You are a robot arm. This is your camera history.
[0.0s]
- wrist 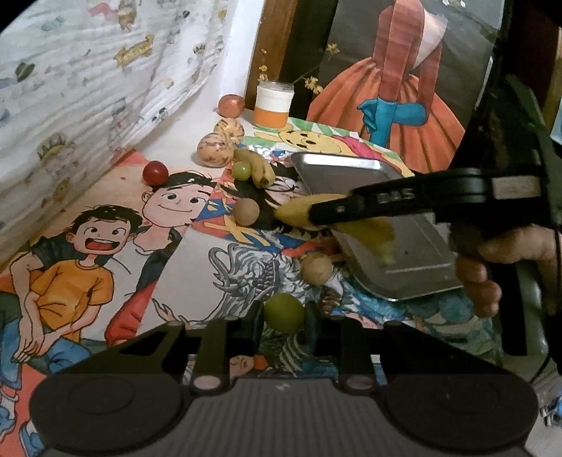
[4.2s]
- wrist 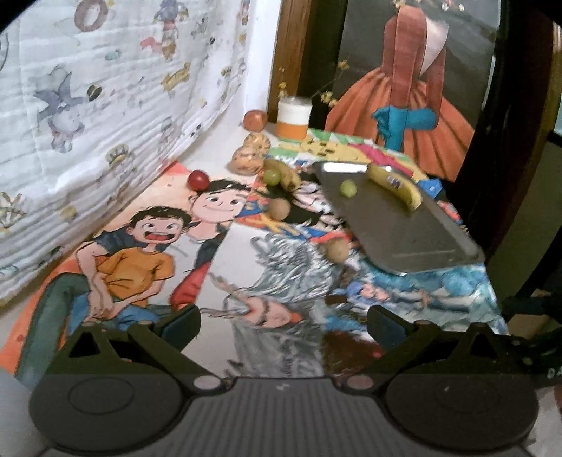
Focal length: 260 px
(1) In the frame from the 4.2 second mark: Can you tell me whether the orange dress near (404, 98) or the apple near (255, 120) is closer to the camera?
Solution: The closer one is the apple.
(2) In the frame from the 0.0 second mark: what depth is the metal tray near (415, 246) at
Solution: I'd say 11.8 in.
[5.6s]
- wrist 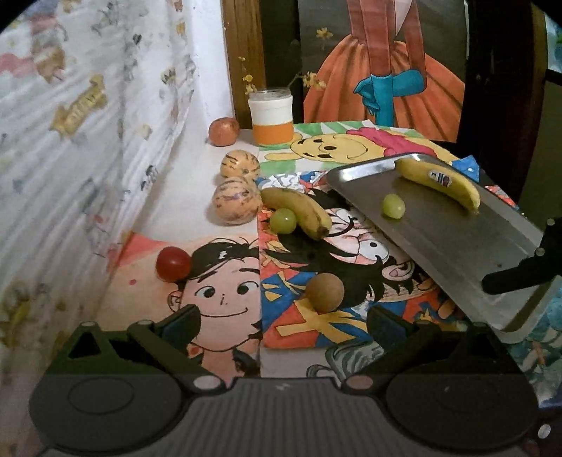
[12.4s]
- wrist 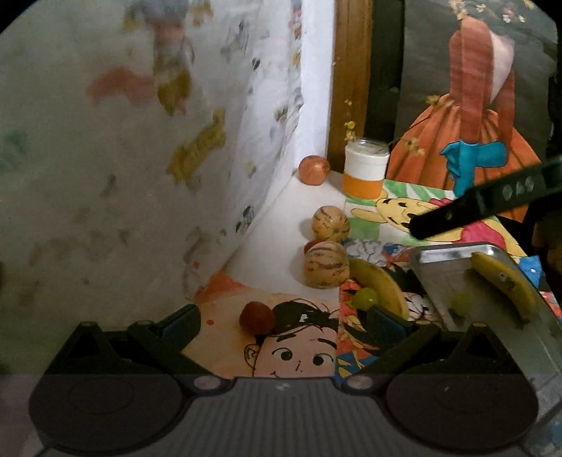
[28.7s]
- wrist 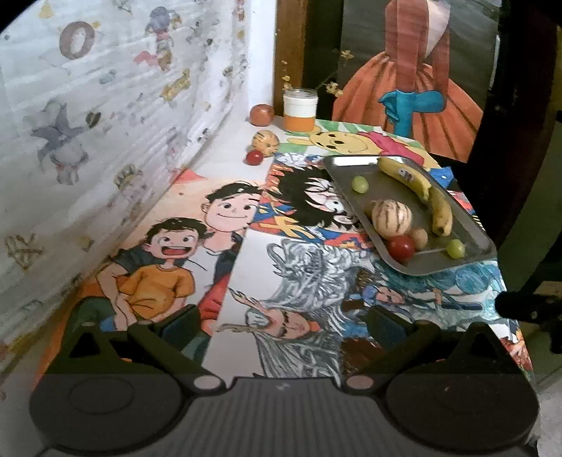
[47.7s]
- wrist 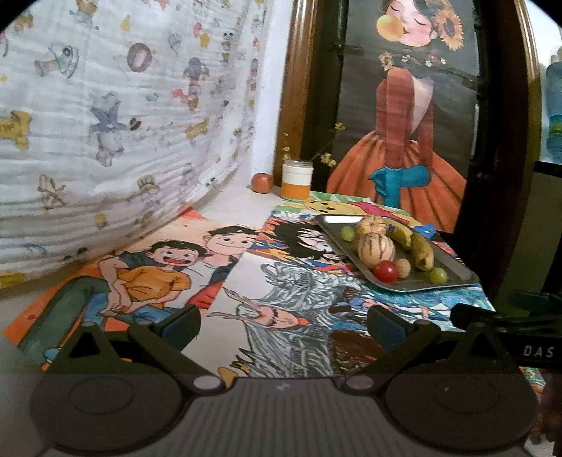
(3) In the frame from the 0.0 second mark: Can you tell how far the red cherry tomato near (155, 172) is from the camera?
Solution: Roughly 10.7 in.
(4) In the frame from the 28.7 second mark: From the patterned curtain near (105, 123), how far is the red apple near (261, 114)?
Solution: roughly 19.4 in
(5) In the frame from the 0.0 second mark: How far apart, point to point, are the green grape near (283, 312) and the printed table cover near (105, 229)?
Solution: Estimated: 7.4 in.
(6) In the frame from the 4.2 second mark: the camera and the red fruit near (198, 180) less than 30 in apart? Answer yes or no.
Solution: yes
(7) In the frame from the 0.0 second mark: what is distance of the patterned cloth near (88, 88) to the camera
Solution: It's about 6.0 in away.
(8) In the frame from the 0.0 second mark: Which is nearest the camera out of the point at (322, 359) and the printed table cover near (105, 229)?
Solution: That's the point at (322, 359).
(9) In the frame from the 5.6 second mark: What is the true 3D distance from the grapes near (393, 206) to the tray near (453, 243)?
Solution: Best guess: 3.0 in.
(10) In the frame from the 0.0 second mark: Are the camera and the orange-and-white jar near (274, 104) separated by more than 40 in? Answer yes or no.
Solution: no
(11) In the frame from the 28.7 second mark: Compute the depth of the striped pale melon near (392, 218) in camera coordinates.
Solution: That's 11.2 in.
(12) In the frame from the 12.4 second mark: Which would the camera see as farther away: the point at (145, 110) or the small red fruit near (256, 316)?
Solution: The small red fruit near (256, 316) lies farther out.
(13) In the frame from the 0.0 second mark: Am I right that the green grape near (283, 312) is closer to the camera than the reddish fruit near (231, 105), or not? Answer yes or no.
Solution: yes
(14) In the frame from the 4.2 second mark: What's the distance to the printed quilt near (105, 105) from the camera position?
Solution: Estimated at 6.9 in.
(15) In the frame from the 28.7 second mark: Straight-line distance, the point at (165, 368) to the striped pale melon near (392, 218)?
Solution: The distance is about 11.0 in.
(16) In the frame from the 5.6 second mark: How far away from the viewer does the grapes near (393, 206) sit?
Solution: Depth: 10.2 in.
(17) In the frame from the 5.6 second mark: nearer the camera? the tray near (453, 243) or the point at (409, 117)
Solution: The tray near (453, 243) is nearer.
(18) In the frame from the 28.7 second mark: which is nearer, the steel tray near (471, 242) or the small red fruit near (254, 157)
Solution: The steel tray is nearer.
